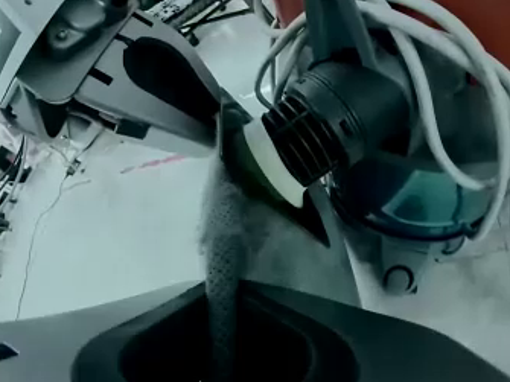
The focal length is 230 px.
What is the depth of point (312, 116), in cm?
10.8
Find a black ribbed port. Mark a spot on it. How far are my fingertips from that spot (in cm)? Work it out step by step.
Where the fingertips would meet: at (216, 274), depth ≈ 10.7 cm
Black ribbed port: at (309, 149), depth ≈ 11.1 cm
Forward = object depth - fingertip depth = 11.1 - 10.7 = 0.4 cm
Right of the fingertips ≈ 4.6 cm
Down from the fingertips ≈ -6.1 cm
Straight-line distance = sqrt(forward^2 + right^2 + down^2) = sqrt(0.4^2 + 4.6^2 + (-6.1)^2) = 7.7 cm
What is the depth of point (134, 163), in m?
0.964
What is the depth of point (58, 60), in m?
0.093
